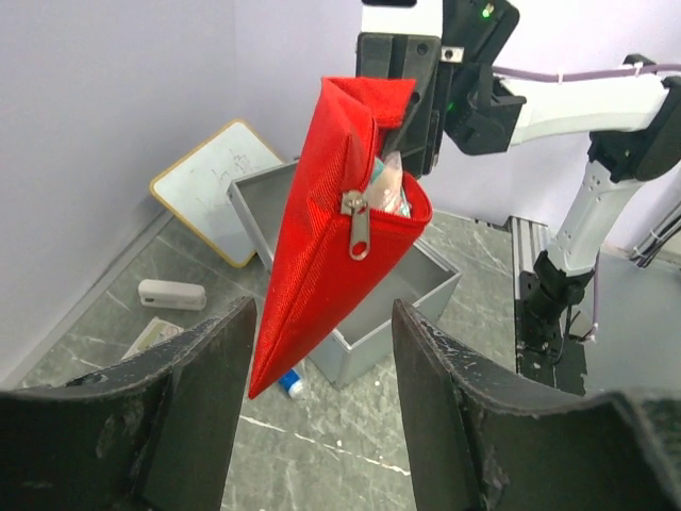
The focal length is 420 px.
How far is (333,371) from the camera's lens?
613 mm

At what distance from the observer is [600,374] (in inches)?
28.27

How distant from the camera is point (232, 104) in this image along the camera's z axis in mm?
985

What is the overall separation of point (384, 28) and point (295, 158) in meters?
0.783

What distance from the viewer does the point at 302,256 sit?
0.168 m

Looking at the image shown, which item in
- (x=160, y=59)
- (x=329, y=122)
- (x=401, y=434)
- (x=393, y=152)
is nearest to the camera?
(x=329, y=122)

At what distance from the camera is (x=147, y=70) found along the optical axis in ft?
2.234

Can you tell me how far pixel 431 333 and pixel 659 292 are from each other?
102.1 cm

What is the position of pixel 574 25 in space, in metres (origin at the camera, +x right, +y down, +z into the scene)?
(0.411, -0.408, 0.721)

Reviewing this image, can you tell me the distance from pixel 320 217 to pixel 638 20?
0.835m

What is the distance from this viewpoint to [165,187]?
707 mm

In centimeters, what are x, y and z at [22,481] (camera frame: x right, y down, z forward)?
(-3.6, 2.5, 4.7)

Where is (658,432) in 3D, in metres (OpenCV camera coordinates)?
(0.027, 0.015, 0.035)

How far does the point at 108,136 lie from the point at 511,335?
29.92 inches

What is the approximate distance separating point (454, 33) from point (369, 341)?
0.390m

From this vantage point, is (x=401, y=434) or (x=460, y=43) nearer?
(x=460, y=43)

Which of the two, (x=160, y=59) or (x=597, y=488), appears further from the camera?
(x=160, y=59)

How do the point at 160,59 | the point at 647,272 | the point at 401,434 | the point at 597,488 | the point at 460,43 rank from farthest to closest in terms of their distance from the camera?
the point at 647,272, the point at 160,59, the point at 401,434, the point at 460,43, the point at 597,488

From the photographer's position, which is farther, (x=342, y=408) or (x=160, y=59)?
(x=160, y=59)

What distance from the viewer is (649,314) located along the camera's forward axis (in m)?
0.836

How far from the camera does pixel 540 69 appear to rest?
2.562 feet

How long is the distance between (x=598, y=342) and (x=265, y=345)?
30.79 inches

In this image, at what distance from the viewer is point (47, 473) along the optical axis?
0.050m
